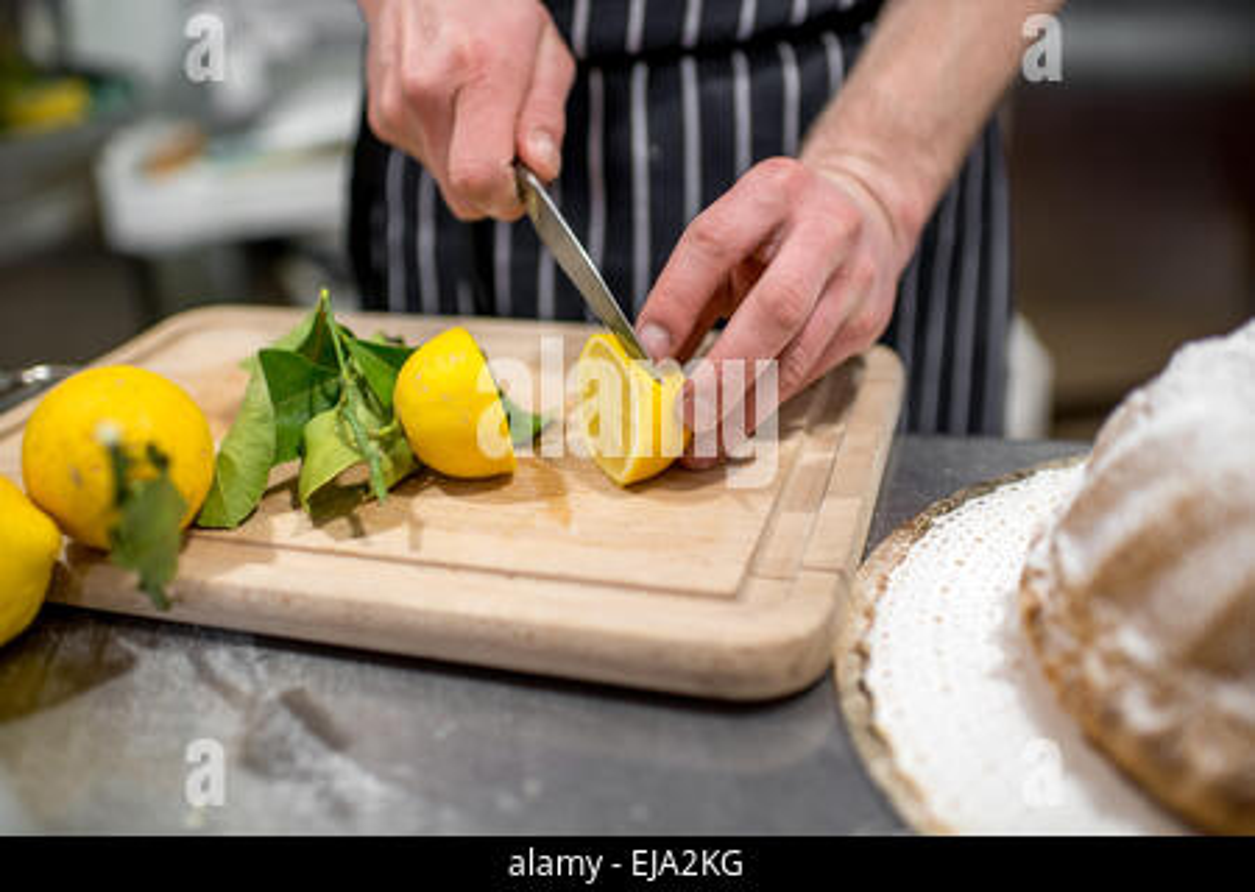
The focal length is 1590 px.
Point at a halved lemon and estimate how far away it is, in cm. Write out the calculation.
Position in the image: (628, 413)
Edges: (595, 335), (653, 475)
Size in pixels = sqrt((653 - 595)**2 + (475 - 335)**2) = 152 px
Actual size ~ 5.8 cm
Distance from the camera = focal length * actual size / size in pixels = 1590 * 5.8 / 152 = 60.7 cm
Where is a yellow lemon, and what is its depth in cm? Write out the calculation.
Position in the image: (85, 452)
Edges: (23, 478), (202, 413)
Size in pixels = sqrt((202 - 23)**2 + (478 - 413)**2) = 190 px
Actual size ~ 6.7 cm
Distance from the camera = focal length * actual size / size in pixels = 1590 * 6.7 / 190 = 56.1 cm
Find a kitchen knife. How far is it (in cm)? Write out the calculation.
Position in the image: (575, 263)
Edges: (514, 168), (653, 374)
Size in pixels = sqrt((653 - 514)**2 + (374 - 168)**2) = 249 px
Actual size ~ 10.2 cm
Distance from the camera = focal length * actual size / size in pixels = 1590 * 10.2 / 249 = 65.1 cm
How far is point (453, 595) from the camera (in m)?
0.55
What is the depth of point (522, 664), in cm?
54.3
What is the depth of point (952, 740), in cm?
51.0
